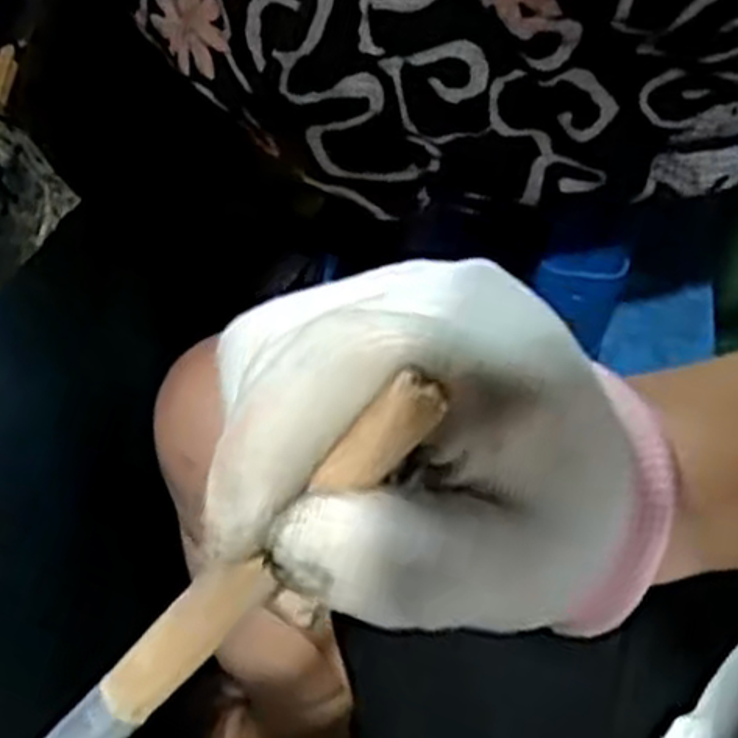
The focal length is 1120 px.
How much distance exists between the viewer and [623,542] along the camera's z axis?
0.786 ft

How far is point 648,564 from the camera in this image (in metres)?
0.248

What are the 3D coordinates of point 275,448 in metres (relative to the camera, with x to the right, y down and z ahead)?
(-0.017, 0.013, 0.197)

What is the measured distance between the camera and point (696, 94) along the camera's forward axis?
521mm

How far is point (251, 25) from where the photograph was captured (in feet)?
1.655

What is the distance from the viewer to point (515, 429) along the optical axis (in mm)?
211

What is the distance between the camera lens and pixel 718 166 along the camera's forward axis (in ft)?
1.863

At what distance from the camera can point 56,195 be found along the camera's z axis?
0.449m

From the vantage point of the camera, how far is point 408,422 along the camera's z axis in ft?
0.648

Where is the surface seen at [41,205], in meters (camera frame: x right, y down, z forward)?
(-0.135, -0.067, 0.445)

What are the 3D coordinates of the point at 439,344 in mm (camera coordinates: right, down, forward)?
(12, -5, 204)

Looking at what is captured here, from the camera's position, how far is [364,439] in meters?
0.199

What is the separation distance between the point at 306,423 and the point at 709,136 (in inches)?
16.28

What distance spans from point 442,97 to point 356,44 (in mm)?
47
